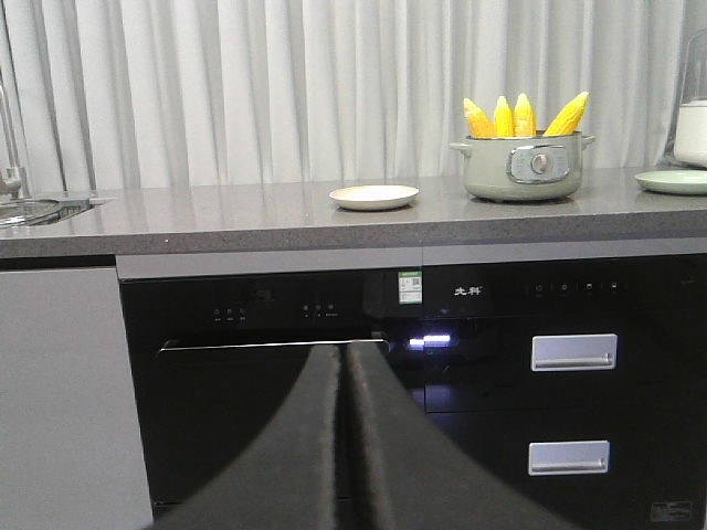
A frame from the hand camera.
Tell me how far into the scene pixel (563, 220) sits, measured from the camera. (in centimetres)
That's 99.4 cm.
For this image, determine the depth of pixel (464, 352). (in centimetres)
Approximately 107.6 cm.
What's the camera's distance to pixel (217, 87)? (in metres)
1.586 m or so.
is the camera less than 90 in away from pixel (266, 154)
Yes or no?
yes
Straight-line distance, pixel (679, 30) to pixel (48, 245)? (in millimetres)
Roughly 1632 mm in a straight line.
